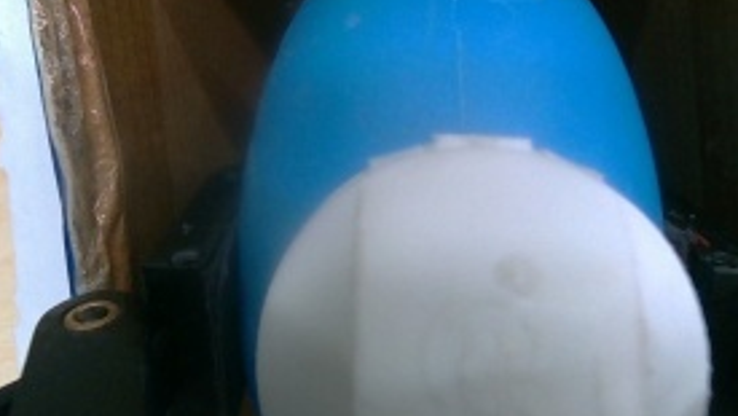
Prompt: What is the depth value of the blue-and-white egg-shaped toy seen at (460, 245)? [mm]
Response: 59 mm.

Prompt: distance from camera to the spot at (89, 256)? [mm]
Response: 68 mm.

Prompt: Tell me whether the spot at (170, 25) is closer to the camera than the spot at (79, 55).
Response: No.

